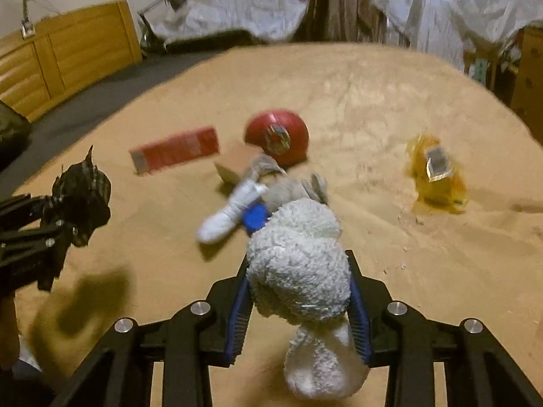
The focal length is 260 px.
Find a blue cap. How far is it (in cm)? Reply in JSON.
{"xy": [255, 218], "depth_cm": 23.0}
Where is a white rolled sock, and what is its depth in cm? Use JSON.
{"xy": [300, 263], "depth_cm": 8.6}
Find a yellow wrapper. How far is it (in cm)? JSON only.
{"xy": [437, 173], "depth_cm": 24.0}
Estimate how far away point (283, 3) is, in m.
1.866
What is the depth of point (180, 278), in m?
0.196
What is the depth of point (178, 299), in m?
0.179
